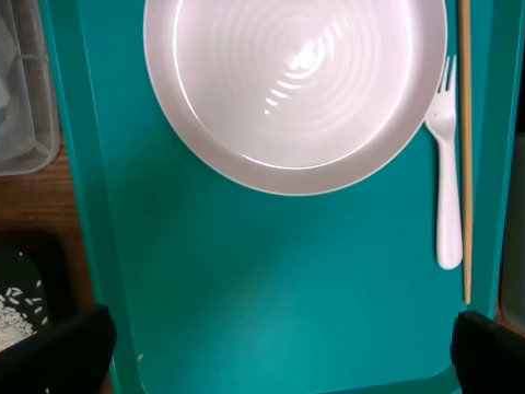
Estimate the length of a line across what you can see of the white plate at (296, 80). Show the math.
Real size ≈ 17.6 cm
Edge pixels: (158, 97), (432, 97)
Apparent size = 432 − 158 = 274 px
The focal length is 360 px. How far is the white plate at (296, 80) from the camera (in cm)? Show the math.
Distance from the camera = focal length × real size / apparent size = 360 × 17.6 / 274 = 23.1 cm
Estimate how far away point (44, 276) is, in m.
0.240
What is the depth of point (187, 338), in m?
0.277
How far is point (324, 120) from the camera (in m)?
0.244
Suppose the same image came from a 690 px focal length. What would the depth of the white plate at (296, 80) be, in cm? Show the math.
Distance from the camera = focal length × real size / apparent size = 690 × 17.6 / 274 = 44.3 cm
